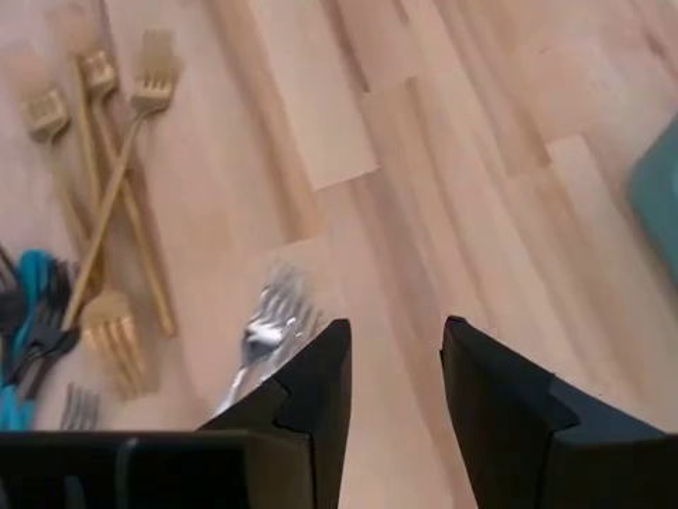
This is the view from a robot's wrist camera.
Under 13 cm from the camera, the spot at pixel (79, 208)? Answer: no
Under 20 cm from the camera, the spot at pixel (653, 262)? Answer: no
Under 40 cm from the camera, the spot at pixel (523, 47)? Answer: yes
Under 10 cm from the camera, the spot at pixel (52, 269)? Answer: no
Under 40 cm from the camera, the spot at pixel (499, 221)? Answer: yes
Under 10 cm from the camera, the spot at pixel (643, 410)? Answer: no
